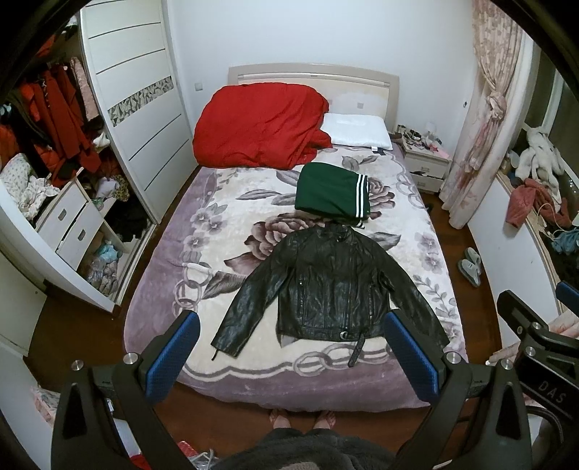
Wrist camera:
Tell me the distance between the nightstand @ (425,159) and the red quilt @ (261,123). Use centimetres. 172.9 centimetres
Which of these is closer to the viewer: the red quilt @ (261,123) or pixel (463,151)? The red quilt @ (261,123)
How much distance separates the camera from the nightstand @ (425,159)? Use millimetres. 1907 millimetres
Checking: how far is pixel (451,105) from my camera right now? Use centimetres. 148.4 centimetres
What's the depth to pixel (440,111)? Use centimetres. 157.9 centimetres
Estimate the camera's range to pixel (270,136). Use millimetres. 1391 millimetres
